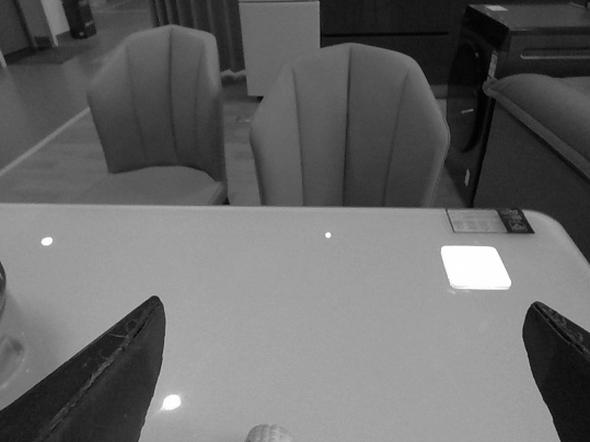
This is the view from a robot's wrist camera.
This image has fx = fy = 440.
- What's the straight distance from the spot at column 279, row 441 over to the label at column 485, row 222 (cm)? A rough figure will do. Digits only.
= 55
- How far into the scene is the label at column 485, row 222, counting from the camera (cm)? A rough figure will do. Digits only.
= 76
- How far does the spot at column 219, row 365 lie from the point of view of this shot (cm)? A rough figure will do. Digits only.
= 52
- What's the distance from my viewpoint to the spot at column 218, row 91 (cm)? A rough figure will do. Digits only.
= 131
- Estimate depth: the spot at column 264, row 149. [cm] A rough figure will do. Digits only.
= 102
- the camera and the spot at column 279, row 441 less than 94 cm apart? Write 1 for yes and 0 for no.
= 1
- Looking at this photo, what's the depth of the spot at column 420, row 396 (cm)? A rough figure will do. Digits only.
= 48
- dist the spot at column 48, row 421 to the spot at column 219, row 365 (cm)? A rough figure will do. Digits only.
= 48
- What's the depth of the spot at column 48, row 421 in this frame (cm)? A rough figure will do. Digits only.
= 6
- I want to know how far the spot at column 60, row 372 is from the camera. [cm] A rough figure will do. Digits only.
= 7
